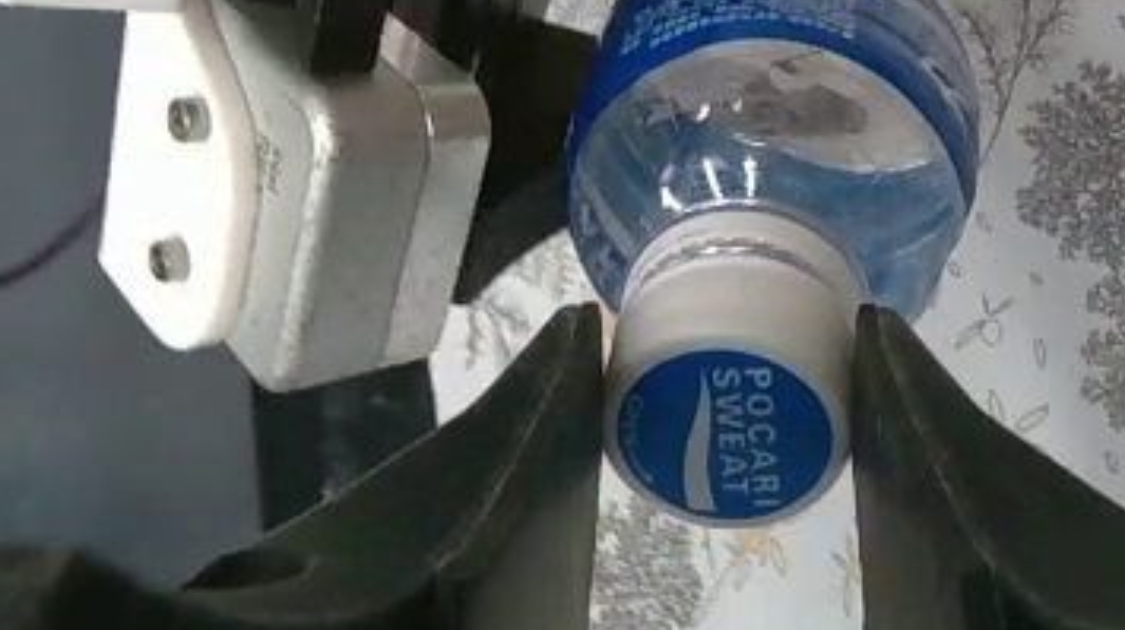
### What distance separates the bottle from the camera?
165 millimetres

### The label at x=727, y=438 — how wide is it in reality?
24 millimetres

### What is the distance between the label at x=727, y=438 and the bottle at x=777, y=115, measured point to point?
47 millimetres

